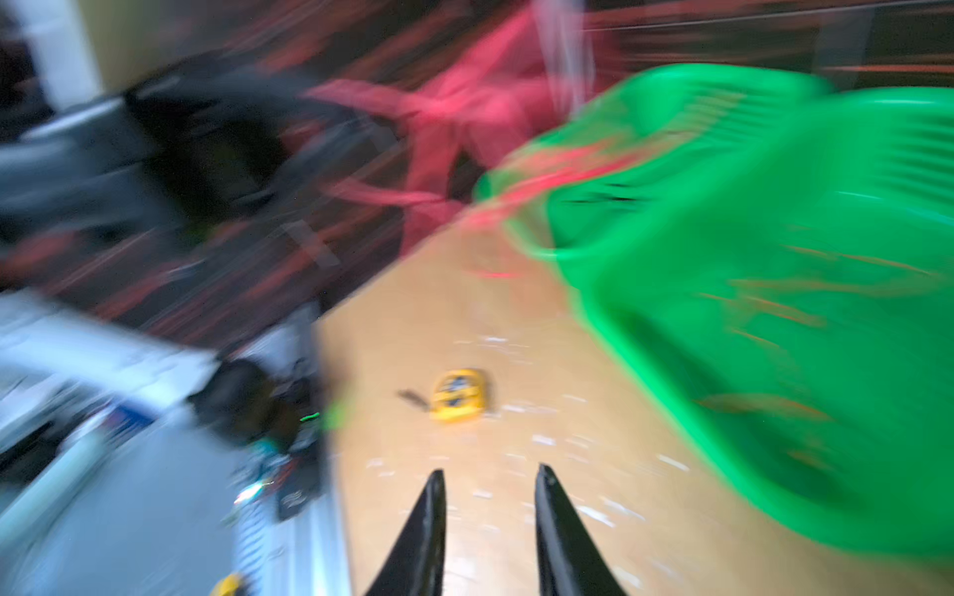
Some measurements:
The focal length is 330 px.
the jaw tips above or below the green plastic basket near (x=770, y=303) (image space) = Below.
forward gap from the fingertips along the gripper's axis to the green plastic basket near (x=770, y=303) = 228 millimetres.
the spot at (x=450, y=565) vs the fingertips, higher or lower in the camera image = Lower.
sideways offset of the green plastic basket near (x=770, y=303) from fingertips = Right: 285 millimetres.
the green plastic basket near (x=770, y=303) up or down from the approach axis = Down.
